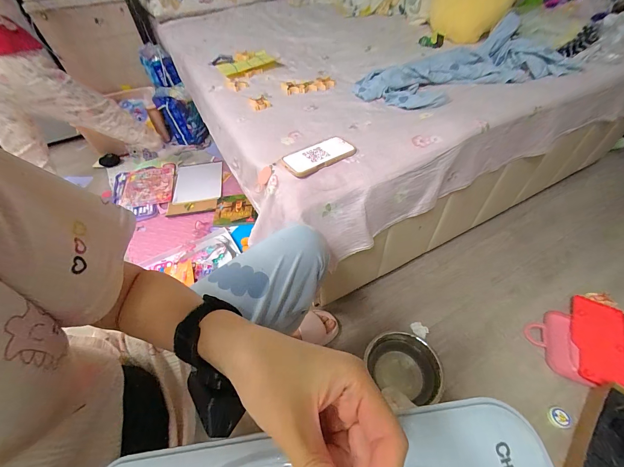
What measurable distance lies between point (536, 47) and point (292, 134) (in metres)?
0.87

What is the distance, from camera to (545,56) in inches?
32.85

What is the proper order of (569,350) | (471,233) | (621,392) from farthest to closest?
(471,233) > (569,350) > (621,392)

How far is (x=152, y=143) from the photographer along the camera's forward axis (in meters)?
1.22

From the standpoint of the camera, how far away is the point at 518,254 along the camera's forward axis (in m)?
1.00

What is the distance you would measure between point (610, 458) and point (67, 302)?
108.1 cm

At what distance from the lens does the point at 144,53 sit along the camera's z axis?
1553 millimetres

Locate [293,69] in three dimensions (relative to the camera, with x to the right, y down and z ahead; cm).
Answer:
(-6.4, -56.8, 98.0)

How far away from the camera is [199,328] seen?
8.88 inches

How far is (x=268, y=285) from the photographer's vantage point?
452 millimetres

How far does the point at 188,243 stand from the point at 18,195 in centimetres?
92.2

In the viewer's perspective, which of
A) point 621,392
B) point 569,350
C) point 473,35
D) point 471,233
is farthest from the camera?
point 473,35

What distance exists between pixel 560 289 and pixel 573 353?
21.0 centimetres

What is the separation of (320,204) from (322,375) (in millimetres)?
470

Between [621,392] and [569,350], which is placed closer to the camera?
[621,392]

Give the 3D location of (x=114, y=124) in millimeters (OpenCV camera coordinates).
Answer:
(-793, -441, 1137)

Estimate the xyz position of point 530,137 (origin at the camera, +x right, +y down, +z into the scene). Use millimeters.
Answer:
(585, -257, 756)

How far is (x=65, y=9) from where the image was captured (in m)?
1.33

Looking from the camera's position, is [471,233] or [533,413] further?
[471,233]

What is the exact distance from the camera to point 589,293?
88.7cm

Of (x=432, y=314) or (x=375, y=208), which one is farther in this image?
(x=432, y=314)

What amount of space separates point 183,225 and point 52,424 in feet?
3.33

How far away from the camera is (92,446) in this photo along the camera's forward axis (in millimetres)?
267
